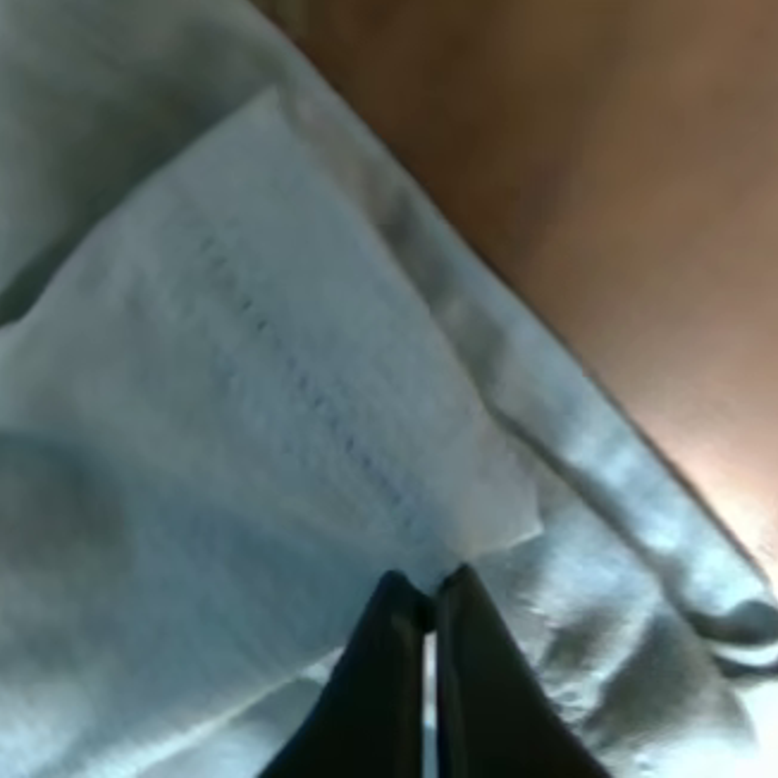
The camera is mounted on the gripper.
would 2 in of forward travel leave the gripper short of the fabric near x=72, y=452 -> No.
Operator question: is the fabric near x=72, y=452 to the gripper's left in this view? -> Yes.
